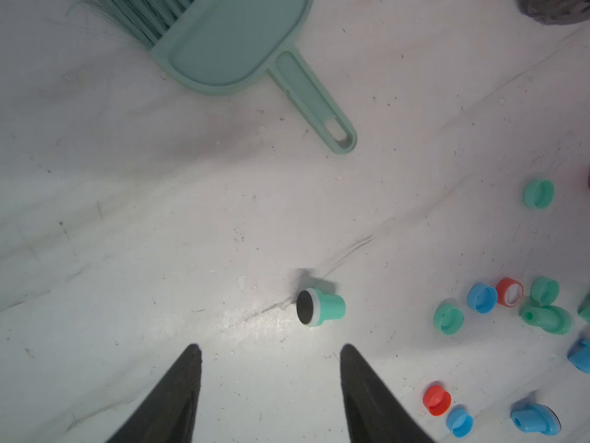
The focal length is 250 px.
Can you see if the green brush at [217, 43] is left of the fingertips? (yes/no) Yes.
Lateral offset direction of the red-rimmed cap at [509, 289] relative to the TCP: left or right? Right.
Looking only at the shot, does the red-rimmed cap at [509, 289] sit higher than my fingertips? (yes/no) Yes.
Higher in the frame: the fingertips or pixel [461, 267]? Pixel [461, 267].
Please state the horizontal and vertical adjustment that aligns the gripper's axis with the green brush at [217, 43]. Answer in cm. 3.6 cm left, 10.9 cm up.
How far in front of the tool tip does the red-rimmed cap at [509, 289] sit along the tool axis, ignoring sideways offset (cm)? 12.4 cm.
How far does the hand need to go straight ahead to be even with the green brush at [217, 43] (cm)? 12.3 cm.
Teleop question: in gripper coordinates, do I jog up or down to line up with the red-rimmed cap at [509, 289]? Down.
